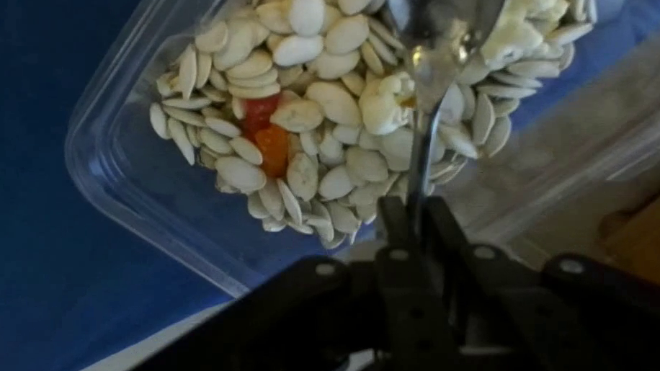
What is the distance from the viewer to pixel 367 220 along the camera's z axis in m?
0.228

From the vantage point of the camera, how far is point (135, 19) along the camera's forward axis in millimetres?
225

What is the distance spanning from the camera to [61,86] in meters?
0.252

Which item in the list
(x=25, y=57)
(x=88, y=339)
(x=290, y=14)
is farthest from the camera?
(x=88, y=339)

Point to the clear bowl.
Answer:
(86, 119)

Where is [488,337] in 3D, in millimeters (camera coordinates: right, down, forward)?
(32, 31, 110)

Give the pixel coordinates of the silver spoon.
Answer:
[481,11]

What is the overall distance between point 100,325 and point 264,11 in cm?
27.1

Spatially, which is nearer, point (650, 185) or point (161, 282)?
point (161, 282)

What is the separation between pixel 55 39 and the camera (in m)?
0.237

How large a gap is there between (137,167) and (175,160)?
2.0 centimetres

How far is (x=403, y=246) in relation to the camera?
0.132 metres

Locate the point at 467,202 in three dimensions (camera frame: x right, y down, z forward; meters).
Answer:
(0.055, 0.007, 0.214)

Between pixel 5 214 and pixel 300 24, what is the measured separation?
23.7cm

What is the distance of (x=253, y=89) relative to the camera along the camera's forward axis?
0.633ft

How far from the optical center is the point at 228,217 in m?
0.276

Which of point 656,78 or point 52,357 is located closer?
point 656,78

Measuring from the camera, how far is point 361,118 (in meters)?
0.199

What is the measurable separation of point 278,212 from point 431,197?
8.1 centimetres
